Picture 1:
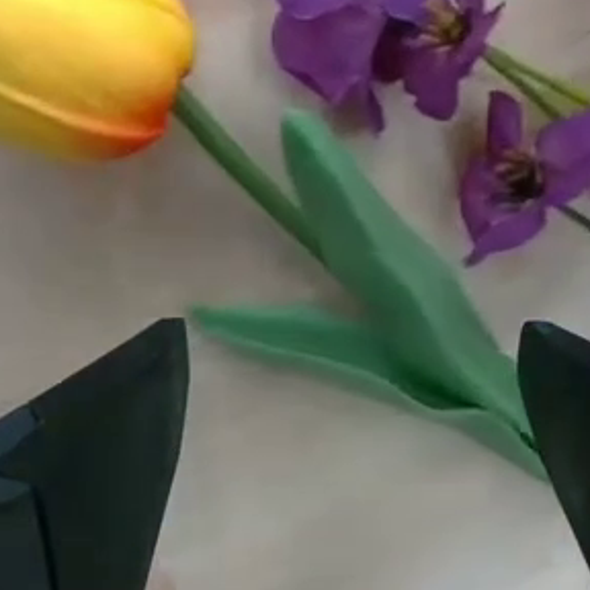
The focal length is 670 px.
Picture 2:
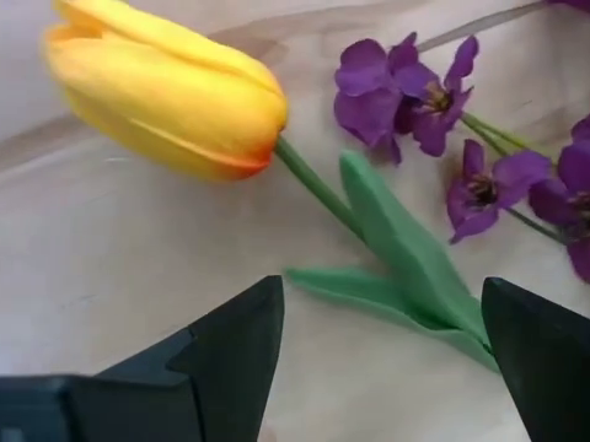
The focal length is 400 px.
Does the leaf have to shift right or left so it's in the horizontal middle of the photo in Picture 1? Left
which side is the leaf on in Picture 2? Right
